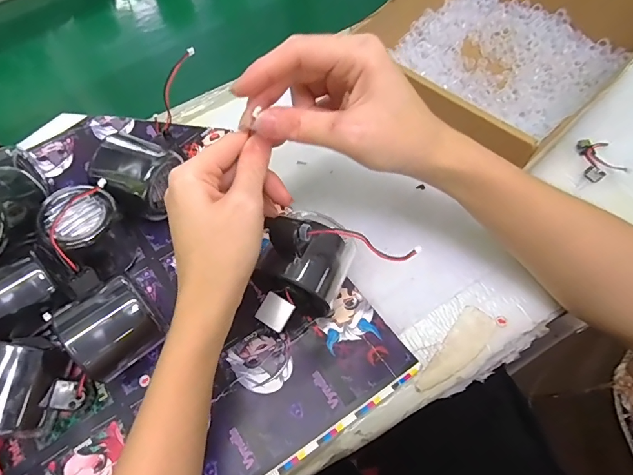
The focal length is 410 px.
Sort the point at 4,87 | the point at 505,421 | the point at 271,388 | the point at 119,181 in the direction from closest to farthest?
1. the point at 271,388
2. the point at 119,181
3. the point at 505,421
4. the point at 4,87

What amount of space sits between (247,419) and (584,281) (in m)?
0.23

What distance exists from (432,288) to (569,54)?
263mm

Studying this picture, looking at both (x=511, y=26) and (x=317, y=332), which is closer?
(x=317, y=332)

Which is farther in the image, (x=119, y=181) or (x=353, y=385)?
(x=119, y=181)

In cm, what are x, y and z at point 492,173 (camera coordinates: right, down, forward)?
(10.0, -3.6, 24.7)

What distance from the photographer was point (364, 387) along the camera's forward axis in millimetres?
271

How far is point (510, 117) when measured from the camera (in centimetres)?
36.5

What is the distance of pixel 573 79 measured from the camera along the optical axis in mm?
390

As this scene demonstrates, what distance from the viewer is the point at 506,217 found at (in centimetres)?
25.9

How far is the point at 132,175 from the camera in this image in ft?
1.00

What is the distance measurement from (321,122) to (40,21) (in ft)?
2.10

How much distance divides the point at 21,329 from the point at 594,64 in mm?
515

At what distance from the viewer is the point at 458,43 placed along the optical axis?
421mm

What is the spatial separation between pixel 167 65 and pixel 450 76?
564mm

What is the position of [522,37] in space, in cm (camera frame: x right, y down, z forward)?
(19.2, -18.7, 41.6)

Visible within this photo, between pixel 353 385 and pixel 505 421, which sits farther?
pixel 505 421

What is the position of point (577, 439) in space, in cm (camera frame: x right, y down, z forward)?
(33.3, 26.1, 54.5)

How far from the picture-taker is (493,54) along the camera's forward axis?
417 millimetres

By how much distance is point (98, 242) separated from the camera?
0.938 ft

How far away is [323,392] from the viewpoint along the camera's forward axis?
27.1 cm

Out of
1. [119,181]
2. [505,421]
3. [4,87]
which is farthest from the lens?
[4,87]

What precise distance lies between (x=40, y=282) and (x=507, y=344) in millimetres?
324
